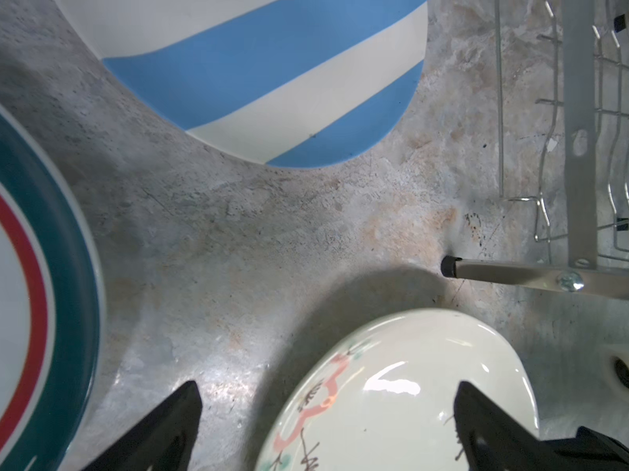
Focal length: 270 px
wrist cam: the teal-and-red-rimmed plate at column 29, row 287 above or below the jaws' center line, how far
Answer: 0.027 m up.
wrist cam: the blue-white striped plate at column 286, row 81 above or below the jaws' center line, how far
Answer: 0.096 m up.
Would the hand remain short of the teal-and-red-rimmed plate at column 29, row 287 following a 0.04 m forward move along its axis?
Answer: No.
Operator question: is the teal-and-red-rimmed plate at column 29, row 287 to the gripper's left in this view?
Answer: Yes.
